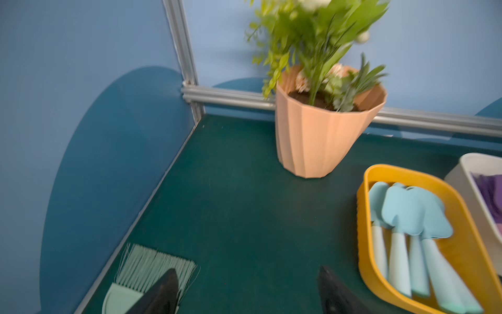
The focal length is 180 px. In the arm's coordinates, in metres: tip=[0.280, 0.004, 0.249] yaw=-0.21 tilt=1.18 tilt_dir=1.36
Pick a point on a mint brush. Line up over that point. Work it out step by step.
Mint brush: at (146, 266)
Going straight down, the gripper lands at: (249, 303)
Offset right in the image: about -0.173 m
Offset up in the image: about 0.047 m
Image right, in the arm's axes = (cos(yaw), sin(yaw)) = (cos(-0.21), sin(-0.21)) = (0.978, -0.208)
Image up, in the arm's axes = (-sin(yaw), cos(yaw)) = (0.208, 0.978)
Move = offset right * image right + offset up * image up = -0.173 * (0.978, -0.208) + 0.047 * (0.208, 0.978) = (-0.159, 0.082) m
New position = tip + move = (0.280, 0.004) + (-0.159, 0.082) = (0.121, 0.086) m
Length of the move = sqrt((-0.159)^2 + 0.082^2) = 0.179 m
Already lined up (within 0.02 m)? 0.179 >= 0.02, so no
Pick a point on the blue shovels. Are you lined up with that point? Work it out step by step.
Blue shovels: at (407, 209)
Going straight down, the gripper lands at: (249, 303)
Offset right in the image: about 0.289 m
Offset up in the image: about 0.126 m
Image right, in the arm's axes = (cos(yaw), sin(yaw)) = (cos(-0.21), sin(-0.21)) = (0.978, -0.208)
Image up, in the arm's axes = (-sin(yaw), cos(yaw)) = (0.208, 0.978)
Move = offset right * image right + offset up * image up = 0.289 * (0.978, -0.208) + 0.126 * (0.208, 0.978) = (0.309, 0.063) m
New position = tip + move = (0.280, 0.004) + (0.309, 0.063) = (0.589, 0.067) m
Length of the move = sqrt(0.309^2 + 0.063^2) = 0.315 m
Lined up (within 0.02 m)? 0.315 >= 0.02, so no
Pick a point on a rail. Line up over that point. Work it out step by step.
Rail: at (230, 95)
Going straight down, the gripper lands at: (249, 303)
Offset right in the image: about -0.049 m
Offset up in the image: about 0.420 m
Image right, in the arm's axes = (cos(yaw), sin(yaw)) = (cos(-0.21), sin(-0.21)) = (0.978, -0.208)
Image up, in the arm's axes = (-sin(yaw), cos(yaw)) = (0.208, 0.978)
Move = offset right * image right + offset up * image up = -0.049 * (0.978, -0.208) + 0.420 * (0.208, 0.978) = (0.039, 0.421) m
New position = tip + move = (0.280, 0.004) + (0.039, 0.421) = (0.319, 0.425) m
Length of the move = sqrt(0.039^2 + 0.421^2) = 0.423 m
Already lined up (within 0.02 m)? 0.423 >= 0.02, so no
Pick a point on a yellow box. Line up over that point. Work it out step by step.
Yellow box: at (363, 245)
Going straight down, the gripper lands at: (249, 303)
Offset right in the image: about 0.183 m
Offset up in the image: about 0.068 m
Image right, in the arm's axes = (cos(yaw), sin(yaw)) = (cos(-0.21), sin(-0.21)) = (0.978, -0.208)
Image up, in the arm's axes = (-sin(yaw), cos(yaw)) = (0.208, 0.978)
Move = offset right * image right + offset up * image up = 0.183 * (0.978, -0.208) + 0.068 * (0.208, 0.978) = (0.193, 0.028) m
New position = tip + move = (0.280, 0.004) + (0.193, 0.028) = (0.473, 0.032) m
Length of the move = sqrt(0.193^2 + 0.028^2) = 0.195 m
Already lined up (within 0.02 m)? 0.195 >= 0.02, so no
